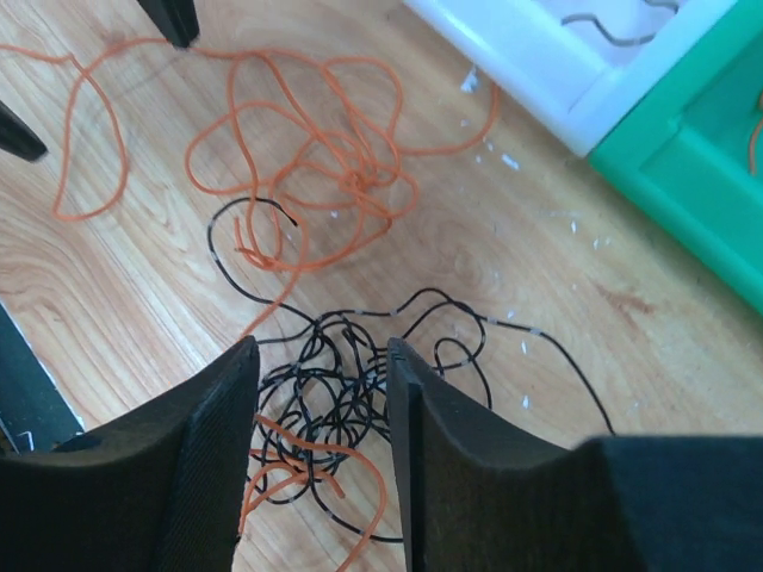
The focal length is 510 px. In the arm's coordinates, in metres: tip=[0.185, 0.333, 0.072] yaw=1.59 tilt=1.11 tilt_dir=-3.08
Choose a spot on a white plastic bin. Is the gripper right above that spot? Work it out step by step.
White plastic bin: pixel (578, 80)
Spot straight below the gripper: (342, 366)
Offset right in the image ~ 0.088 m
Offset up in the image ~ 0.096 m
Image right, in the arm's axes = (cos(yaw), sin(yaw)) = (cos(1.59), sin(1.59)) = (-0.019, 1.000)
Image up, in the arm's axes = (-sin(yaw), cos(yaw)) = (-1.000, -0.019)
Move = offset right * image right + offset up * image up = 0.088 * (-0.019, 1.000) + 0.096 * (-1.000, -0.019) = (-0.098, 0.086) m
New position = tip + move = (0.185, 0.333) + (-0.098, 0.086) = (0.087, 0.419) m
Distance to move = sqrt((-0.098)**2 + 0.086**2) = 0.130 m
Lined up (within 0.02 m)? 0.130 >= 0.02, so no
